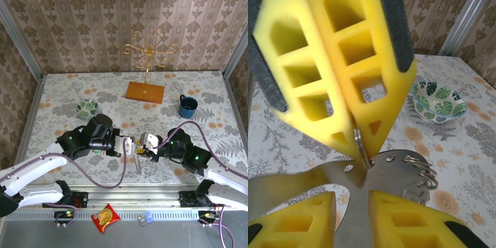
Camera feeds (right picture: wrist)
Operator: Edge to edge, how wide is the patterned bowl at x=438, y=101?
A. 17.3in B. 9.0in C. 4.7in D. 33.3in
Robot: C
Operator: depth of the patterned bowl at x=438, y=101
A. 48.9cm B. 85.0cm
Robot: A
